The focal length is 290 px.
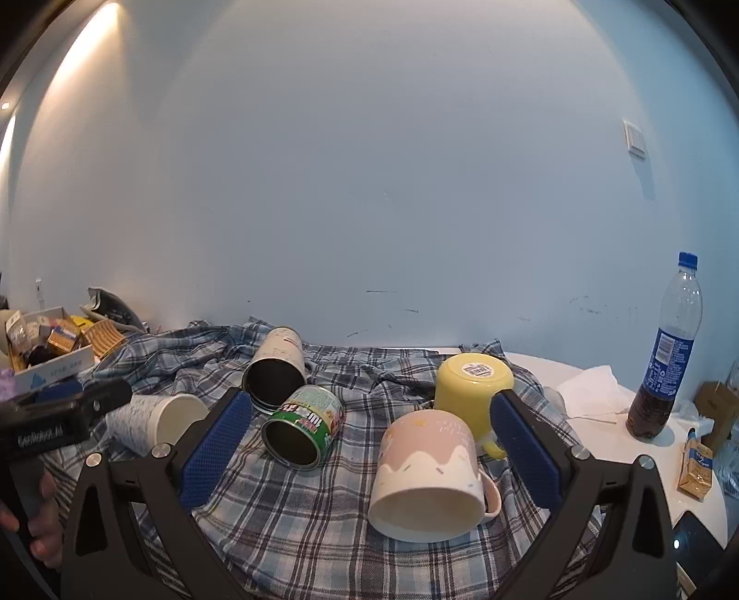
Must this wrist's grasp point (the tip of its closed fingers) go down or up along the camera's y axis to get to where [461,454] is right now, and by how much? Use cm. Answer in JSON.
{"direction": "down", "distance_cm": 6.5}

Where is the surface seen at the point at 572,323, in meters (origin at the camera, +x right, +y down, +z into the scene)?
(0.463, 0.036, 0.524)

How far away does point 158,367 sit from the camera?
0.373 meters

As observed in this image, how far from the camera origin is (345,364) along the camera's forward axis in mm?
472

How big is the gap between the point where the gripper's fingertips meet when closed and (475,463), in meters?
0.117

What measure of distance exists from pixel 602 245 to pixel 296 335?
678 mm

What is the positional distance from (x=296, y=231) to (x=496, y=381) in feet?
1.370

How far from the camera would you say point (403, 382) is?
385mm

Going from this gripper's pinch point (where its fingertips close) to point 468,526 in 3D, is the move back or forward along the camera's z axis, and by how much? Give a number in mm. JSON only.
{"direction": "forward", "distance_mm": 21}

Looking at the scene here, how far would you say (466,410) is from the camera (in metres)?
0.244

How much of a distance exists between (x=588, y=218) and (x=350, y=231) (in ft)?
1.692

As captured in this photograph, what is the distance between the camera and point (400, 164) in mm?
457

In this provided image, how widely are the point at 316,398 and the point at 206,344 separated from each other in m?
0.329

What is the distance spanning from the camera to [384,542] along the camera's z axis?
166mm

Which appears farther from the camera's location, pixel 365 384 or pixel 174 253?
pixel 174 253

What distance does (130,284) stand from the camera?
538 millimetres

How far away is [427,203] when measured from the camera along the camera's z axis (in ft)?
1.560

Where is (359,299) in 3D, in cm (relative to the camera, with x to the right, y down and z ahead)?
(-1.6, -1.5, 53.1)

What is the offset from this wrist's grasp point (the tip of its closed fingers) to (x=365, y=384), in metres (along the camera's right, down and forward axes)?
(-0.005, 0.075, 0.276)

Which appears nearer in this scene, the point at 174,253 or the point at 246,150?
the point at 246,150

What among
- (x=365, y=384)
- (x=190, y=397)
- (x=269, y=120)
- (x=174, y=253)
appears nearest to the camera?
(x=190, y=397)

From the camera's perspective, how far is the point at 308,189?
0.476 meters

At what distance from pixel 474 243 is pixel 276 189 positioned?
0.380m

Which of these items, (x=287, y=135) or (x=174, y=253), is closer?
(x=287, y=135)

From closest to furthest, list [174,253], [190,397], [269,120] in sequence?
[190,397]
[269,120]
[174,253]

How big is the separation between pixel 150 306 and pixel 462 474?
72.8cm

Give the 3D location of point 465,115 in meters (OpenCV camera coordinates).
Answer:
(0.183, -0.362, 0.420)
